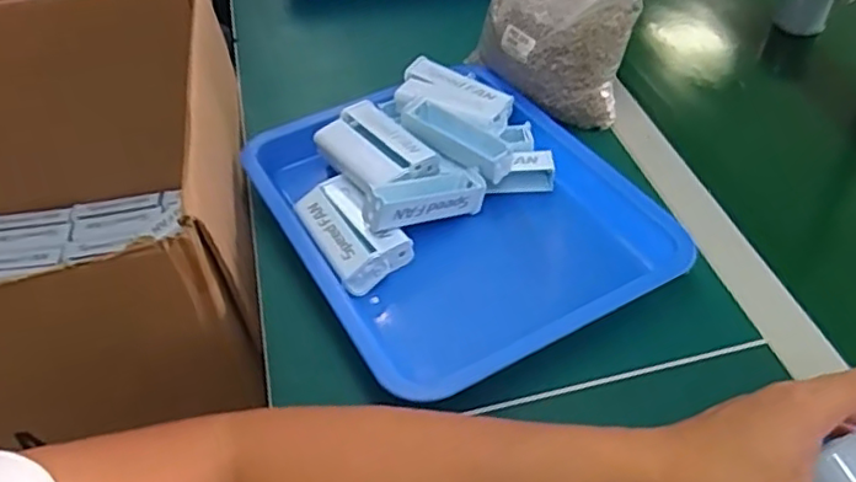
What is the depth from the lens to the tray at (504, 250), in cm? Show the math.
Edges: (366, 365), (665, 209)
Physical span across the view ≈ 28.6 cm
Span in pixels = sqrt((665 - 366)^2 + (365 - 209)^2) = 337 px
Focal length ≈ 720 px
Depth = focal length * physical span / span in pixels = 720 * 28.6 / 337 = 61.1 cm
